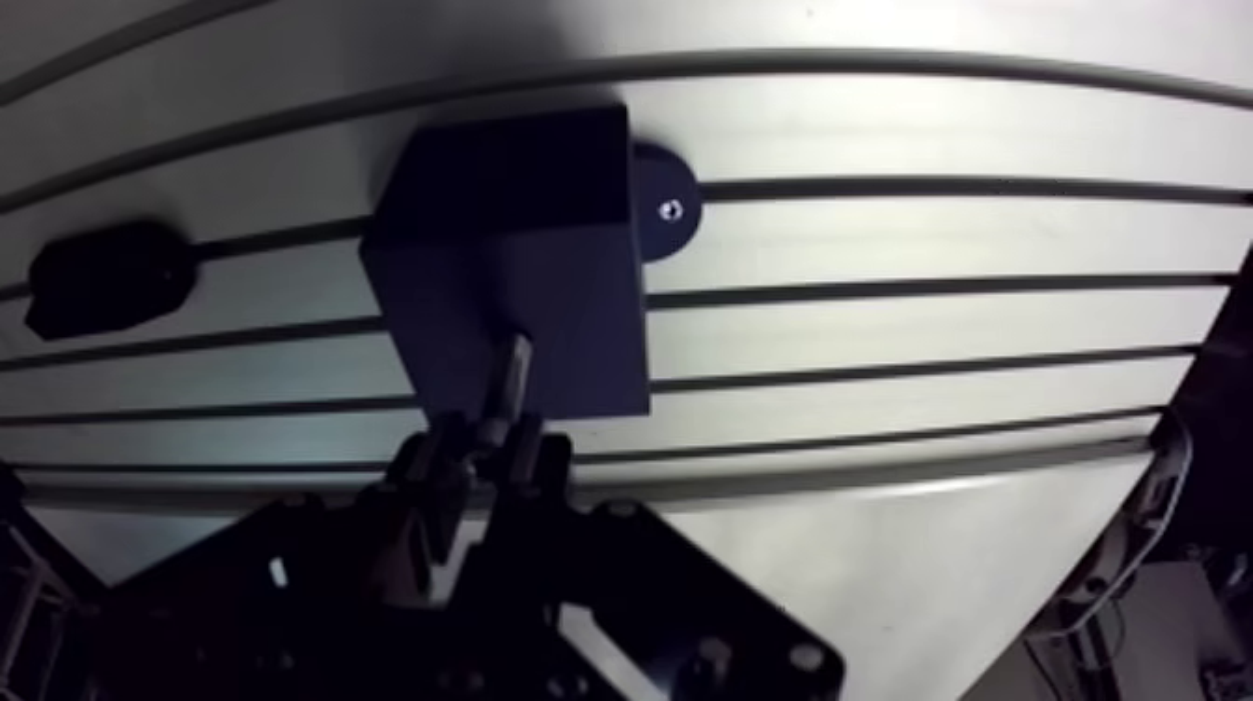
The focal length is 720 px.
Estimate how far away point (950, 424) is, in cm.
34.2
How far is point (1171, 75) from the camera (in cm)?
20.4
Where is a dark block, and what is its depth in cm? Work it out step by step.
Location: (498, 247)
Edge pixels: (372, 282), (638, 259)
Apparent size = sqrt((638 - 372)**2 + (282 - 259)**2) = 267 px
Physical size ~ 7.4 cm
Distance from the camera = focal length * physical size / apparent size = 720 * 7.4 / 267 = 20.0 cm
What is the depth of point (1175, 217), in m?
0.243
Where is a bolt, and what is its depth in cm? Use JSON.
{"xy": [672, 207], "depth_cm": 24.1}
